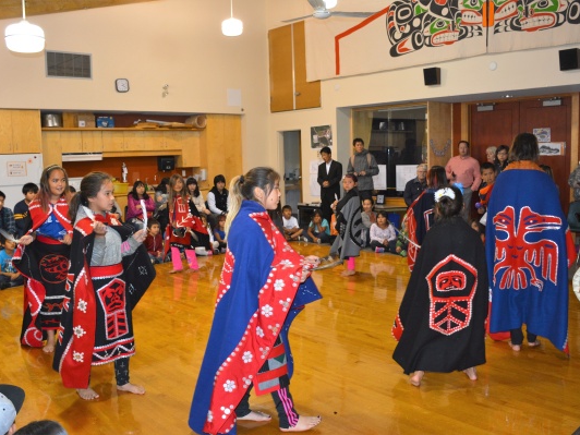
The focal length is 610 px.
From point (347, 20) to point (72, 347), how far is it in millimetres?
8270

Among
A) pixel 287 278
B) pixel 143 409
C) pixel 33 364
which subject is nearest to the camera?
pixel 287 278

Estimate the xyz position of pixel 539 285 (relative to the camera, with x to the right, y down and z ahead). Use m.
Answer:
(1.72, 0.47, 4.20)

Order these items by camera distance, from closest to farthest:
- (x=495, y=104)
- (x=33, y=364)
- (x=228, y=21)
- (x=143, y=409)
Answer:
(x=143, y=409), (x=33, y=364), (x=228, y=21), (x=495, y=104)

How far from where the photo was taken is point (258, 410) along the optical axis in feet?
11.7

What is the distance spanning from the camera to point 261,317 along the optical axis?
2909mm

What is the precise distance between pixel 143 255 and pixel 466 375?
7.36 feet

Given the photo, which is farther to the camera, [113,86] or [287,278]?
[113,86]

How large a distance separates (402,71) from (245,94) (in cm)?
370

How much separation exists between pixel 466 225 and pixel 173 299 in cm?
363

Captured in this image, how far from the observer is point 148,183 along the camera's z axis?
11.6 metres

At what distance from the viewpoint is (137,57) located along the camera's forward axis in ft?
34.9

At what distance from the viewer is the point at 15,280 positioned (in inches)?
288

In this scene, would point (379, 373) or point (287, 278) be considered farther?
point (379, 373)

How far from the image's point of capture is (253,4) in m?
12.1

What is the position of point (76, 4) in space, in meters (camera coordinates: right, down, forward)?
(-2.82, -2.82, 8.02)

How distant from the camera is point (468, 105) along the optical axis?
985 cm

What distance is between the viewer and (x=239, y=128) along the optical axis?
12.2 meters

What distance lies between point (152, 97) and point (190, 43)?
1361 mm

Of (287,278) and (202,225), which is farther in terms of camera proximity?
(202,225)

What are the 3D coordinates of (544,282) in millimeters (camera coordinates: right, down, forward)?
(1753, 450, 4189)

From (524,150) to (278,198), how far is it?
2.06m

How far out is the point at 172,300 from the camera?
631cm
